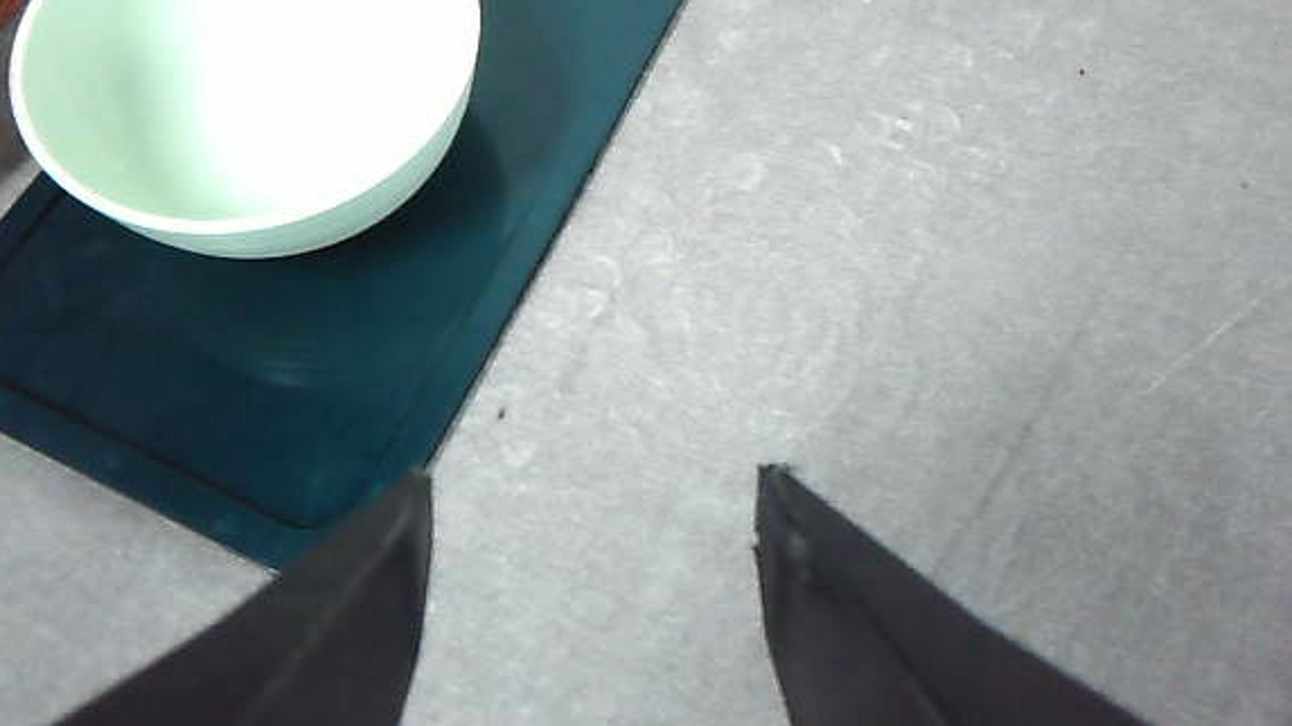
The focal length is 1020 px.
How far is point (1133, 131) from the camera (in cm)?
35.6
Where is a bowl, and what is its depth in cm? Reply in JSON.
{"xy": [246, 62], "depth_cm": 34.4}
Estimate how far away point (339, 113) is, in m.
0.344
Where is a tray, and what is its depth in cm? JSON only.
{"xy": [526, 170], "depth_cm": 34.6}
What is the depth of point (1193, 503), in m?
0.298
